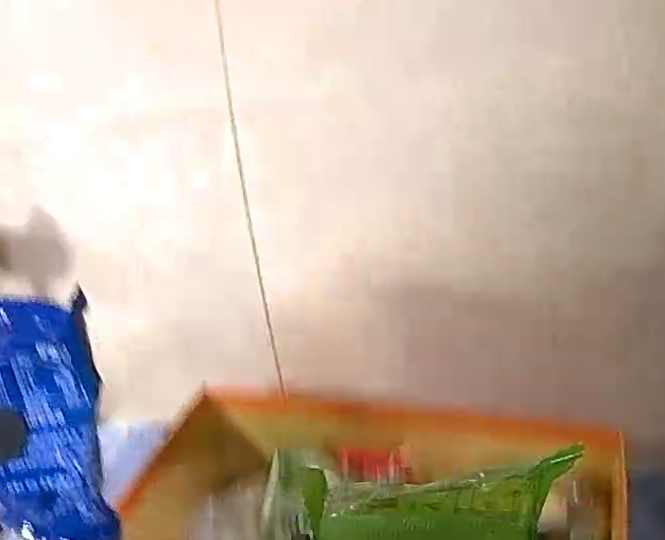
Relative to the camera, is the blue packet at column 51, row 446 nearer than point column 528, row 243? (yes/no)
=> yes
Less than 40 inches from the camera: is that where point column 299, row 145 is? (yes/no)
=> yes
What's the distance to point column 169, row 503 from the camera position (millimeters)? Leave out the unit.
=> 438
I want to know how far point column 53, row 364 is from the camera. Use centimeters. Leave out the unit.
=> 18.7
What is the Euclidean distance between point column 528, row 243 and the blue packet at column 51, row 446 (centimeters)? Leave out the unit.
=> 31.6
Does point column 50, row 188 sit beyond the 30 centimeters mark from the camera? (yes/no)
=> yes
